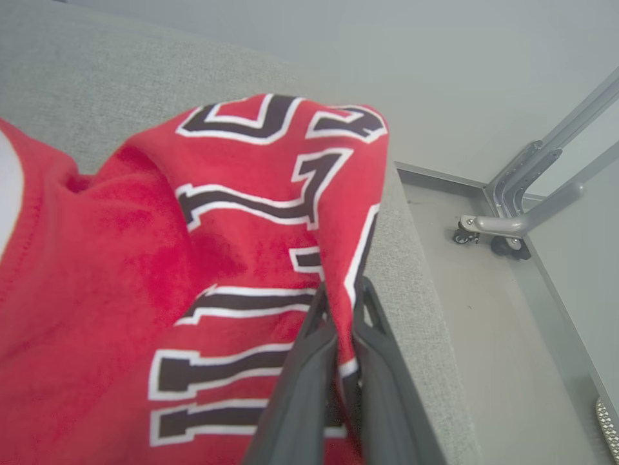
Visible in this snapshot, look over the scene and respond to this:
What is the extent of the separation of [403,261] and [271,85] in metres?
0.180

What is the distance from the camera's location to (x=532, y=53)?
555mm

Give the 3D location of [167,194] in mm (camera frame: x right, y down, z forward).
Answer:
(-57, -15, 137)

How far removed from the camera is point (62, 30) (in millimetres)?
228

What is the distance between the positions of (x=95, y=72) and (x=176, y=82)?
4.5 cm

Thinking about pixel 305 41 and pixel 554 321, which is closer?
pixel 305 41

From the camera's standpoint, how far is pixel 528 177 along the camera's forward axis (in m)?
0.763

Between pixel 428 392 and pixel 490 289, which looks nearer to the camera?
pixel 428 392

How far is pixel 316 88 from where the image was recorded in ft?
0.979

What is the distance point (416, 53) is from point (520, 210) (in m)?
0.517

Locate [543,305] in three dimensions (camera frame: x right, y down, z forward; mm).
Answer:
(570, 175, 708)

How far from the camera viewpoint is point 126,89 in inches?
8.25

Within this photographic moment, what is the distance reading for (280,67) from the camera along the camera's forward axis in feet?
0.980

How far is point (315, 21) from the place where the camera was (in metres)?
0.519

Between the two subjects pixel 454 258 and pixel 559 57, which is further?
pixel 454 258

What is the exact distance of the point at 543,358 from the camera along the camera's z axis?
2.018ft

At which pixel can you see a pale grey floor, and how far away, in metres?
(489, 323), 0.638 metres

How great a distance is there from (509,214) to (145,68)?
2.816 feet
